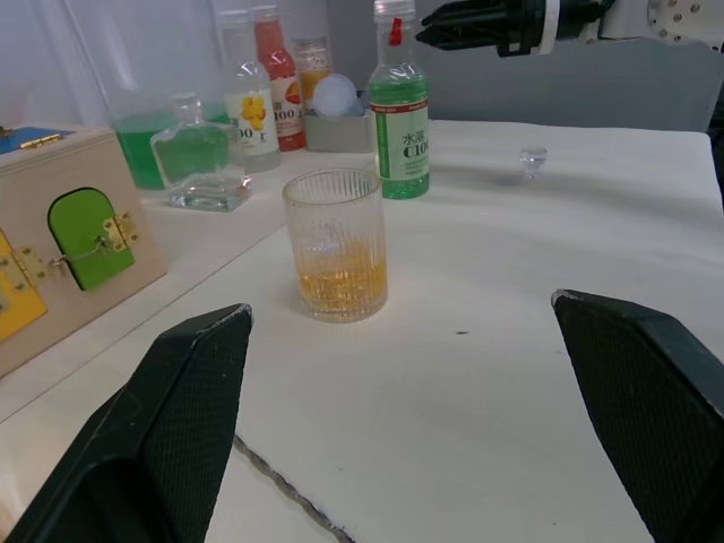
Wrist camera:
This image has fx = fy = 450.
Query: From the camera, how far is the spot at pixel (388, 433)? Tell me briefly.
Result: From where the picture was taken, the spot at pixel (388, 433) is about 239 millimeters away.
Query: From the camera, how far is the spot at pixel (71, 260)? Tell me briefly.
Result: From where the picture was taken, the spot at pixel (71, 260) is about 320 millimeters away.
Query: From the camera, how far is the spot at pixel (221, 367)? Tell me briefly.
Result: From where the picture was taken, the spot at pixel (221, 367) is about 81 millimeters away.
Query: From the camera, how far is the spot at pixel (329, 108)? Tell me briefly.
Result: From where the picture was taken, the spot at pixel (329, 108) is about 611 millimeters away.
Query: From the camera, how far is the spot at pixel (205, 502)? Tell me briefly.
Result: From where the picture was taken, the spot at pixel (205, 502) is about 71 millimeters away.
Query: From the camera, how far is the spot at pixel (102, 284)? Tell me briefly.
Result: From where the picture was taken, the spot at pixel (102, 284) is about 346 millimeters away.
